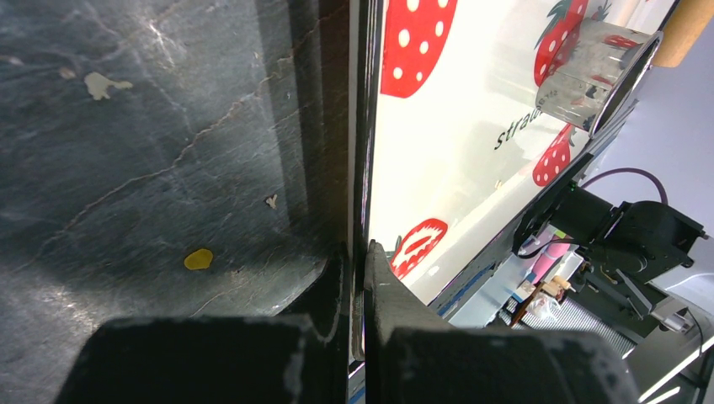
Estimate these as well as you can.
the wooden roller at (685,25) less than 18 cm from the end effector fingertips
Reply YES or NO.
NO
